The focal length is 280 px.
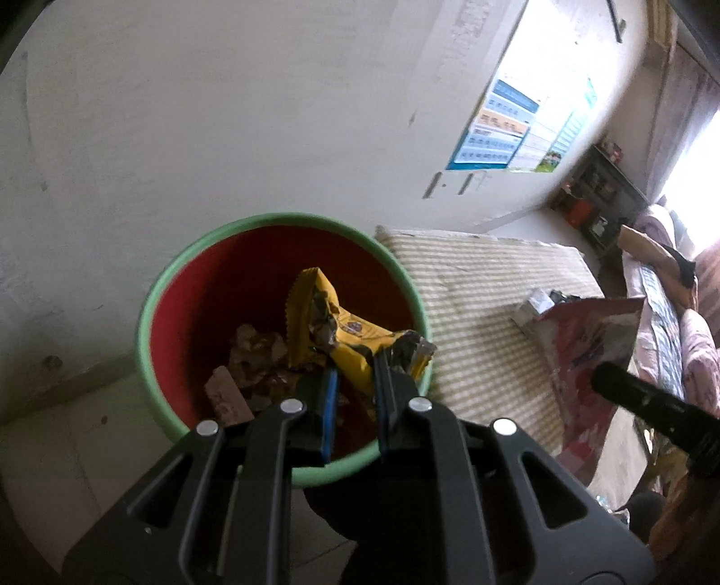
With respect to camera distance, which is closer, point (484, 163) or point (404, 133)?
point (404, 133)

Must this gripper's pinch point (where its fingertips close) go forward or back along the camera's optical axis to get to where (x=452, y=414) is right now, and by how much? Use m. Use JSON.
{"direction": "back", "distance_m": 0.059}

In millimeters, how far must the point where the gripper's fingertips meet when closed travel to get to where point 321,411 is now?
53

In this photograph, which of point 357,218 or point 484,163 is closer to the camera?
point 357,218

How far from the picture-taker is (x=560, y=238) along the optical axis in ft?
5.35

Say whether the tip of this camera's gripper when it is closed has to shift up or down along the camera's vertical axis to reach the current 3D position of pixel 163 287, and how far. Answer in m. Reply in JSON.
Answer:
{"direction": "up", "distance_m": 0.031}

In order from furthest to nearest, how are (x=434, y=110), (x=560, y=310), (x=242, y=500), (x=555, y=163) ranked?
(x=555, y=163) > (x=434, y=110) > (x=560, y=310) > (x=242, y=500)

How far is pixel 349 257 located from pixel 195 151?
243mm

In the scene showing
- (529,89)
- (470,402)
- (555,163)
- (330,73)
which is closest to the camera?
(470,402)

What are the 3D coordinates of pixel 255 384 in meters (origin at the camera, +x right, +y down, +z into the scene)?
(-0.141, 0.138, 0.344)

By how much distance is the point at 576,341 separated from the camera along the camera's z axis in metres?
0.26

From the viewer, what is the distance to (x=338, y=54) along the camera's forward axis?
0.899 feet

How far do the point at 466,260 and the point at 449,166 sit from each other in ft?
1.34

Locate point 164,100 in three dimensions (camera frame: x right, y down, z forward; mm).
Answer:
(-216, -204, 201)

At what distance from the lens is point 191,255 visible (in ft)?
0.74

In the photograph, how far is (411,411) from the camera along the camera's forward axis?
7.3 cm

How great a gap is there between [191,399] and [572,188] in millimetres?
2760

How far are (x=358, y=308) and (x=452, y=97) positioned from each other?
0.47 m

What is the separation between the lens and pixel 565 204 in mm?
1882

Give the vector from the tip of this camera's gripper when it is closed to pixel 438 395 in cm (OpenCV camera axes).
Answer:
(7.3, 6.8, 10.0)

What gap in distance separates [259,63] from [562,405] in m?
0.56

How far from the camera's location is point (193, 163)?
0.955 feet

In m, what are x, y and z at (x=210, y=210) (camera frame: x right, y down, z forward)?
(-0.224, -0.110, 0.368)

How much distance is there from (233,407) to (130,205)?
29.8 cm

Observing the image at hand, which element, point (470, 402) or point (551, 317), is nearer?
point (470, 402)

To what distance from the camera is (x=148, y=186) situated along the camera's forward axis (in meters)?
0.27

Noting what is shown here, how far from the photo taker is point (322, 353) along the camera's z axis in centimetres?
11.4
